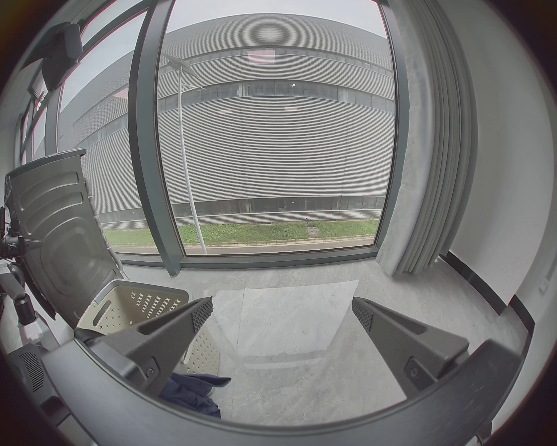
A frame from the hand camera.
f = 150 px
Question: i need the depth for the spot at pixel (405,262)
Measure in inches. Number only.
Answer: 28.8

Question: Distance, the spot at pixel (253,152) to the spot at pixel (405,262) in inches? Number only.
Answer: 42.4

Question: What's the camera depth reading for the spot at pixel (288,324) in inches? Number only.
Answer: 23.4

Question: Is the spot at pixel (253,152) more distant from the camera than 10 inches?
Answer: Yes.

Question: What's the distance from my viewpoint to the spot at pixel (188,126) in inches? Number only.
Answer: 25.1

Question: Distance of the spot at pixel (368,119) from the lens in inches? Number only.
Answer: 27.1

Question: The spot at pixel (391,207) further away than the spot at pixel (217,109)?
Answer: Yes.

